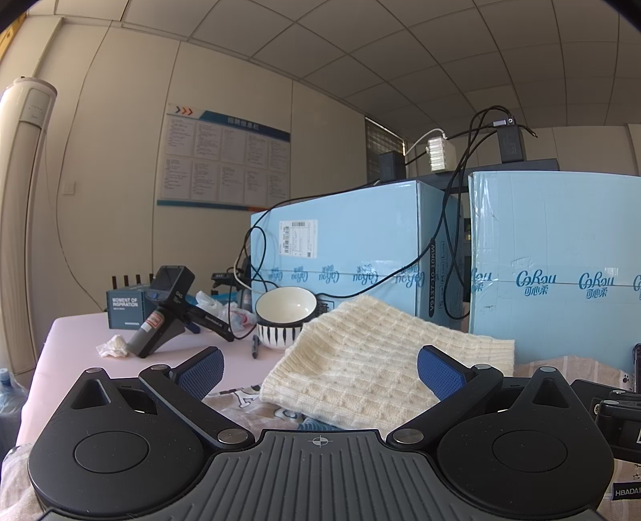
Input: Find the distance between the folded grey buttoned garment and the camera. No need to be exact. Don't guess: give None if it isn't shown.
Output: None
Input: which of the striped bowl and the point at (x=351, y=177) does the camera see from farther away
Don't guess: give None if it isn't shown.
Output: the point at (x=351, y=177)
